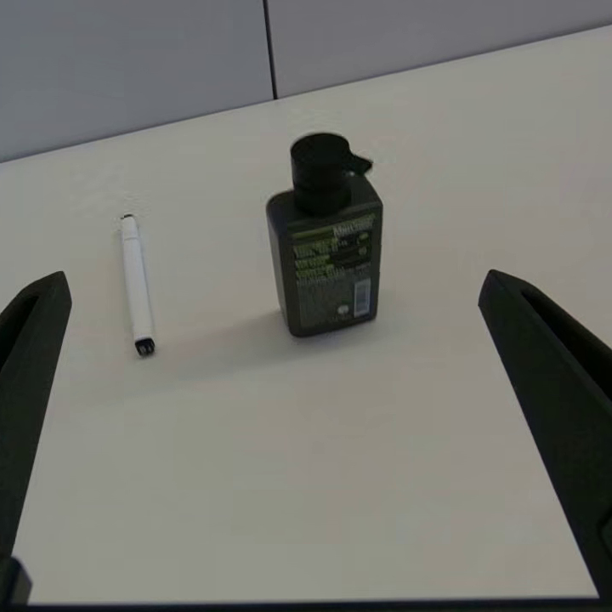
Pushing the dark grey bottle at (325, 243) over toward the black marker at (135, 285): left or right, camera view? left
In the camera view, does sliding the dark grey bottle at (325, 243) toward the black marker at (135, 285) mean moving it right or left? left
